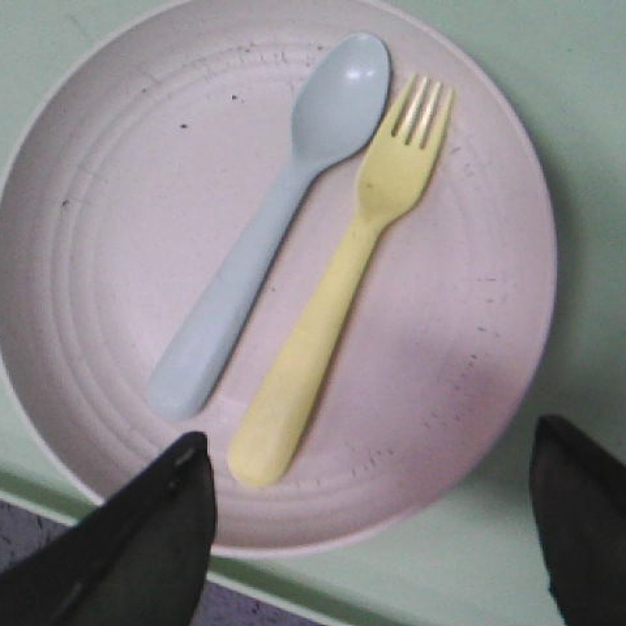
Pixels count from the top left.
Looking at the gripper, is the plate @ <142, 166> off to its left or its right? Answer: Left!
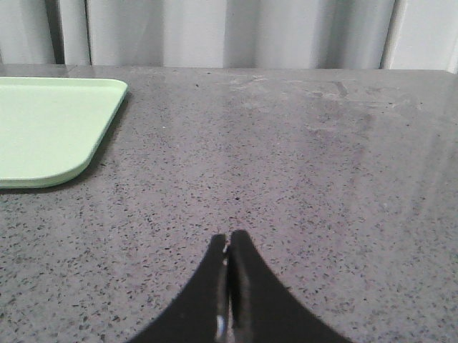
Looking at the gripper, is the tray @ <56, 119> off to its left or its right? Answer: Left!
